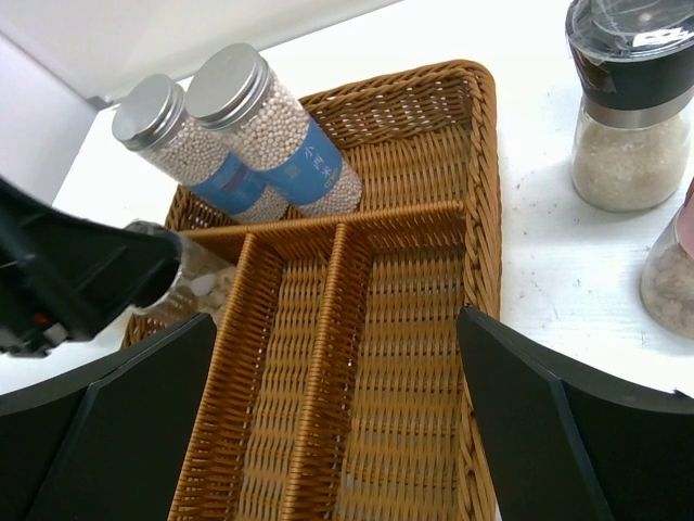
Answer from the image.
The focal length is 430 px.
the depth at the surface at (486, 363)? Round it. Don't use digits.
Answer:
twelve centimetres
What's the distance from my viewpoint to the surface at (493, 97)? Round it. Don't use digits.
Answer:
twenty-eight centimetres
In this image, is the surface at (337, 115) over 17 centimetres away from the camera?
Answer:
yes
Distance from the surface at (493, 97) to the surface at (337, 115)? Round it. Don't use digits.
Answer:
fourteen centimetres
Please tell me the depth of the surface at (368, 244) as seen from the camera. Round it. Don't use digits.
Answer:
thirty-two centimetres
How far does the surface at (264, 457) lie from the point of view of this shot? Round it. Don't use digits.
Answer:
thirty-one centimetres
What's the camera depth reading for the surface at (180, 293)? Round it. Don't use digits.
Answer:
thirty centimetres
